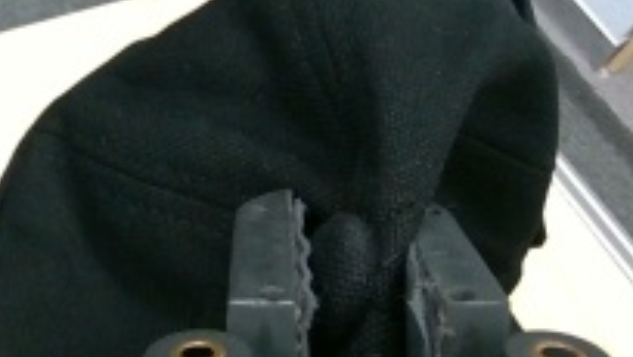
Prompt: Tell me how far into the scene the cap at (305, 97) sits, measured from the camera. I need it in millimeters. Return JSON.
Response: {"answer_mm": 119}

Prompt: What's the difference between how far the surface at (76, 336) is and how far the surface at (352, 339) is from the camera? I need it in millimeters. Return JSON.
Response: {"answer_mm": 40}

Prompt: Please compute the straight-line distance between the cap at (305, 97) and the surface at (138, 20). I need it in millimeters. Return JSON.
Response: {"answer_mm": 478}

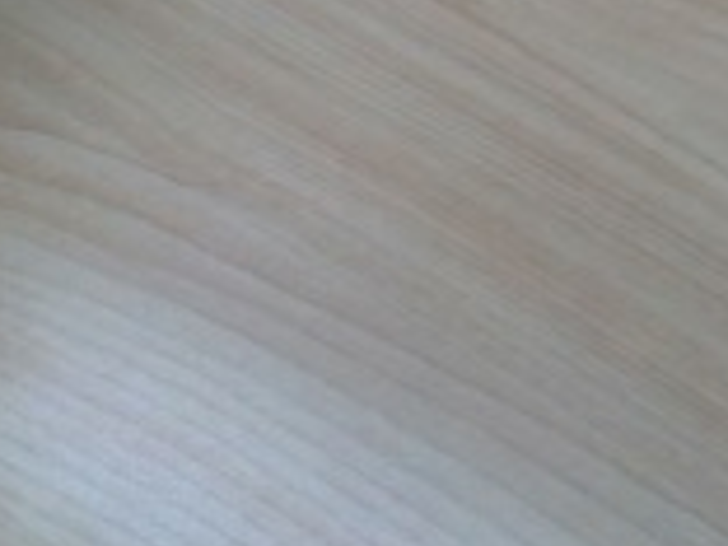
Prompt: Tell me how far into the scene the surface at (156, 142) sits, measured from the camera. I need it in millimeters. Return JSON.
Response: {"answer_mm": 255}

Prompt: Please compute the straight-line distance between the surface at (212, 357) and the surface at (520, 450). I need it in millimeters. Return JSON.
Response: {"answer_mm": 71}

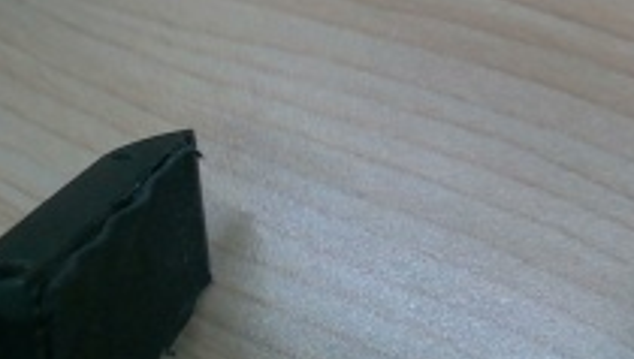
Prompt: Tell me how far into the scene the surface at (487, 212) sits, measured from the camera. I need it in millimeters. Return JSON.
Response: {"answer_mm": 101}

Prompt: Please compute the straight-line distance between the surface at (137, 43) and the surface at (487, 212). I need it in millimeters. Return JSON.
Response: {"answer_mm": 70}

